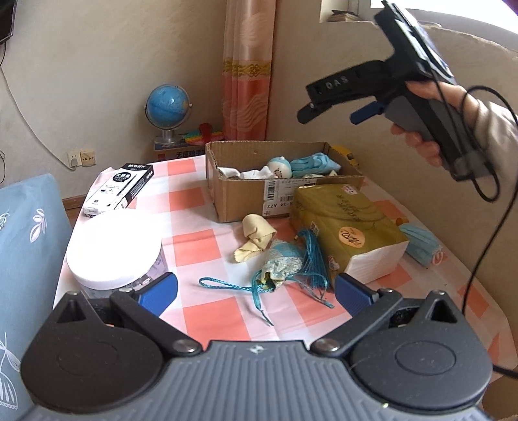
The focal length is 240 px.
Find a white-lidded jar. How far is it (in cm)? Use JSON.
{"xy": [113, 249], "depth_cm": 18.9}
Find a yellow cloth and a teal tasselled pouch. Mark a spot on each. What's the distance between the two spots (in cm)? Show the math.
Yellow cloth: pixel (257, 235), depth ≈ 28.7 cm
Teal tasselled pouch: pixel (285, 266), depth ≈ 25.6 cm
Gap across the image ≈ 4.3 cm
Depth gap = 28.7 - 25.6 = 3.1 cm
Total distance = √(gap across the image² + depth gap²) = √(4.3² + 3.1²) = 5.3 cm
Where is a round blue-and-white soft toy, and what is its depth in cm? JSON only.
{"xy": [280, 165], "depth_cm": 39.3}
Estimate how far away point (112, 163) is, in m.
1.15
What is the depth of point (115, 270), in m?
0.17
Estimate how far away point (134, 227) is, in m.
0.21
